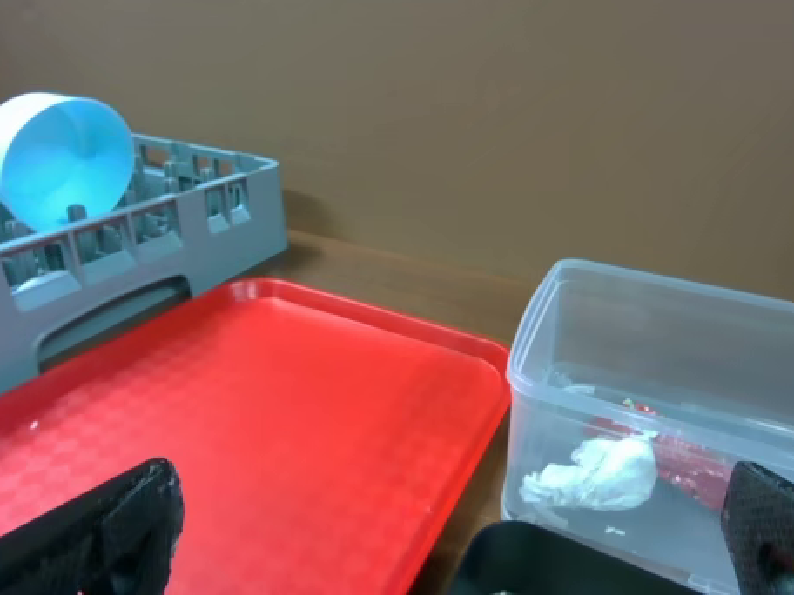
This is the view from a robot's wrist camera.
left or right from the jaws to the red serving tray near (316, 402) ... left
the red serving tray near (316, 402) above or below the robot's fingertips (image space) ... above
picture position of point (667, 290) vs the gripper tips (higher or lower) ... higher
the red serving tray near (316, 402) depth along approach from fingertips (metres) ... 0.257
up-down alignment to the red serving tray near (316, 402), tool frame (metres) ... 0.175 down
